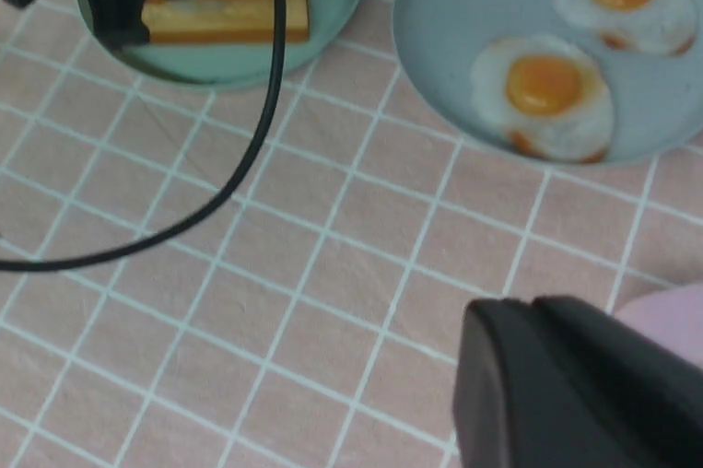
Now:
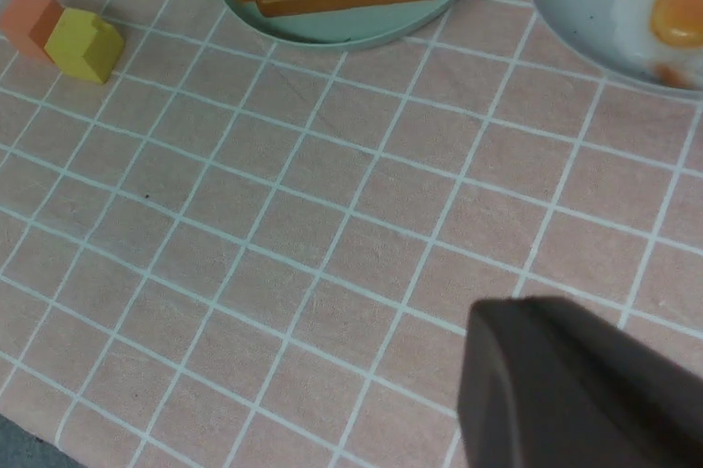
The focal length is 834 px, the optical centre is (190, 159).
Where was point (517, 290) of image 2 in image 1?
[376, 347]
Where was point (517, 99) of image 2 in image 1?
[380, 154]
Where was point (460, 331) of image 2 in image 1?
[322, 391]
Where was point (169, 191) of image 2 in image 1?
[24, 230]
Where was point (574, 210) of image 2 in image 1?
[430, 270]
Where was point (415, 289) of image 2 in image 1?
[279, 345]
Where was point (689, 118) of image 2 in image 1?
[537, 184]
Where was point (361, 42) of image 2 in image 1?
[232, 85]
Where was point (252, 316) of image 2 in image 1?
[113, 371]
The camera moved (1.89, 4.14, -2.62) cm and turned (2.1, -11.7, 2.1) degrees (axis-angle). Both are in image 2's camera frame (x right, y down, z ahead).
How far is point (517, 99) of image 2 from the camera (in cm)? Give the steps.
Same point in image 1: (380, 154)
Lens distortion: small
With the camera's turn undone = (380, 154) rotated by (-2.1, 11.7, -2.1) degrees = (571, 175)
Parallax in y = 175 - 99 = 76 px
Pixels from centre = 175 - 159 = 16 px
Depth = (focal length × move down - pixels from centre × move ahead) / parallax = (834 × 4.14 - 16 × (-2.62)) / 76 = (3452.76 - (-41.92)) / 76 = 3494.68 / 76 = 46.0 cm
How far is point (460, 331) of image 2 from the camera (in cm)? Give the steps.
Same point in image 1: (322, 391)
Lens distortion: small
With the camera's turn undone = (322, 391) rotated by (-2.1, 11.7, -2.1) degrees = (518, 430)
Parallax in y = 430 - 331 = 99 px
Pixels from centre = 430 - 159 = 271 px
Depth = (focal length × move down - pixels from centre × move ahead) / parallax = (834 × 4.14 - 271 × (-2.62)) / 99 = (3452.76 - (-710.02)) / 99 = 4162.78 / 99 = 42.0 cm
